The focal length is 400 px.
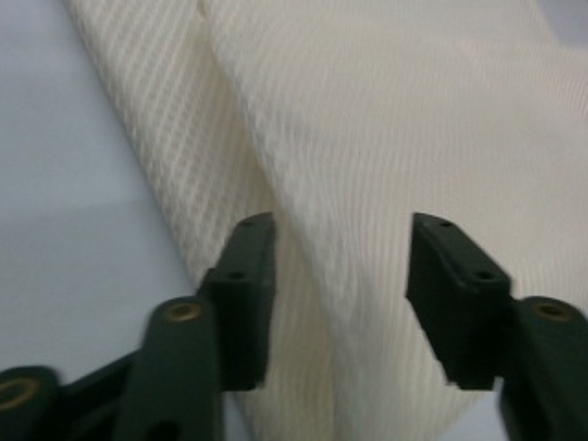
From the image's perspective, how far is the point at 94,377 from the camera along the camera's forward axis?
62mm

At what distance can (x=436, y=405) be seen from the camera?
0.444 feet

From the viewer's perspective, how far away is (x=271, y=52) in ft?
0.563

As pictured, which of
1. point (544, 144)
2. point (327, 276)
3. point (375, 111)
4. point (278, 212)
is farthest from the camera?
point (544, 144)

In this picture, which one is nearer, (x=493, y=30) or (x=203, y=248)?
(x=203, y=248)

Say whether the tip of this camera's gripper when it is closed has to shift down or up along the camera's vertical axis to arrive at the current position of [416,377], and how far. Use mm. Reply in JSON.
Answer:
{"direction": "down", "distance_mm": 46}

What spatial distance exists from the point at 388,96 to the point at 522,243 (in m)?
0.101

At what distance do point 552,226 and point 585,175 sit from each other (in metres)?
0.064

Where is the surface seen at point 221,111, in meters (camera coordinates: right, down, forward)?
(-0.026, -0.039, 0.144)

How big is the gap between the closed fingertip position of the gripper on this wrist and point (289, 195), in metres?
0.021

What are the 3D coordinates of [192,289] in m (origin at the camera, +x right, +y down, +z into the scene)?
(-0.029, 0.020, 0.116)

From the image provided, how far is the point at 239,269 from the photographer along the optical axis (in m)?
0.075

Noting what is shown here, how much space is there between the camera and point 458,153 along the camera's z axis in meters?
0.205

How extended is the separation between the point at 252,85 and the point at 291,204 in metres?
0.066

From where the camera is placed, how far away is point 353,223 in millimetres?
160

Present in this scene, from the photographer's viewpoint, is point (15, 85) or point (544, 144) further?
point (544, 144)

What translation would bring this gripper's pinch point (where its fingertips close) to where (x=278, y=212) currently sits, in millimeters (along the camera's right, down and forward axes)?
(-18, -10, 21)

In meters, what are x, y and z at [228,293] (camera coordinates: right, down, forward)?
(-0.011, 0.013, 0.071)

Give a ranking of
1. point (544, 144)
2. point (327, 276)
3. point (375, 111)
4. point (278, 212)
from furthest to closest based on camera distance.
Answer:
point (544, 144), point (375, 111), point (278, 212), point (327, 276)

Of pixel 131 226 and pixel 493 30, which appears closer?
pixel 131 226

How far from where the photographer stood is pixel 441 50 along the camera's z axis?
0.761 feet

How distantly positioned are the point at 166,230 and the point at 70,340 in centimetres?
3.8

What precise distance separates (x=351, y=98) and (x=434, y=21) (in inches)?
4.41

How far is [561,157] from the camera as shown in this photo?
24.4 centimetres

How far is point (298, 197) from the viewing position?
11.6cm

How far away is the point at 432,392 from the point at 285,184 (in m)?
0.089

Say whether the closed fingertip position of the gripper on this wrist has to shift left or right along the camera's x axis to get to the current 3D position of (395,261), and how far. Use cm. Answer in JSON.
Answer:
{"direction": "right", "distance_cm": 2.9}
